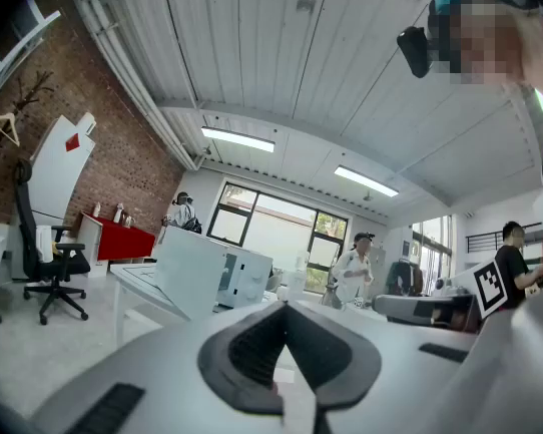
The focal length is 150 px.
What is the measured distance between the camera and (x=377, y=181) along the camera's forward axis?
2045 millimetres

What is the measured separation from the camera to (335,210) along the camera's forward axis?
385.8cm

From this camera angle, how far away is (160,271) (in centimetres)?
50.3

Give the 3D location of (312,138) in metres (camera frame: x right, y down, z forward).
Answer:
(0.546, -1.094, 1.943)

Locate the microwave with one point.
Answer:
(227, 274)

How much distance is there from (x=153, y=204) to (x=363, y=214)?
16.820 ft

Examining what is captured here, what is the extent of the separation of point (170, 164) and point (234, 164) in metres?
1.50

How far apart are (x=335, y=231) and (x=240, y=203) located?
8.618 ft

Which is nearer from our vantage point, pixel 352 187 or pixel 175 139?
pixel 175 139

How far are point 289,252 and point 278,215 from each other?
3.172 feet

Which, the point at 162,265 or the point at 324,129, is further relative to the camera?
the point at 324,129

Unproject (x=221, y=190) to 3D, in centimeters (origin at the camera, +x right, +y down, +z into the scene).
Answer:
(-125.9, -66.8, 377.0)

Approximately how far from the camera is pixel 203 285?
1.273 feet

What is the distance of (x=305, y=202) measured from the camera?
3886mm

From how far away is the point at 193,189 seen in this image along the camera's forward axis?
11.787ft

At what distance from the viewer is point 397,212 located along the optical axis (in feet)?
10.84

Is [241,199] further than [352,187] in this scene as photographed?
Yes

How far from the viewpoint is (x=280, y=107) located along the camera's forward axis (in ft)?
6.01
